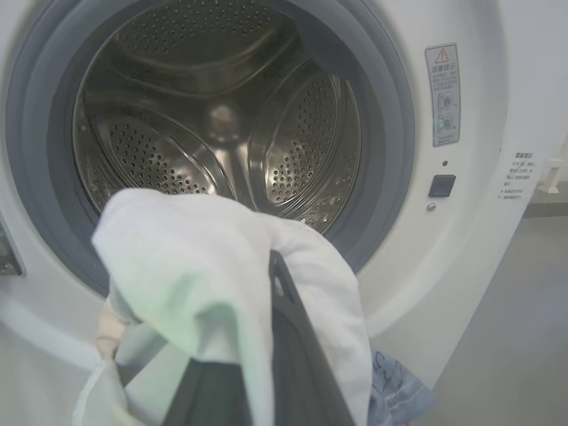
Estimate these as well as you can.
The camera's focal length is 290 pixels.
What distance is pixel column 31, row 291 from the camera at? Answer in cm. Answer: 23.9cm
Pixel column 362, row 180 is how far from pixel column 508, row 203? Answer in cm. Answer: 14.0cm
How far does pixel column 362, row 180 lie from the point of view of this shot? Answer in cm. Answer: 29.5cm
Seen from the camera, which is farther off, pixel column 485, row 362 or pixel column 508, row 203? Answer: pixel column 485, row 362
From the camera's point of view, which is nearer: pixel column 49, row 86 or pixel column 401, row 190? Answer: pixel column 49, row 86
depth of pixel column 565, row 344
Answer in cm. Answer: 68.8cm
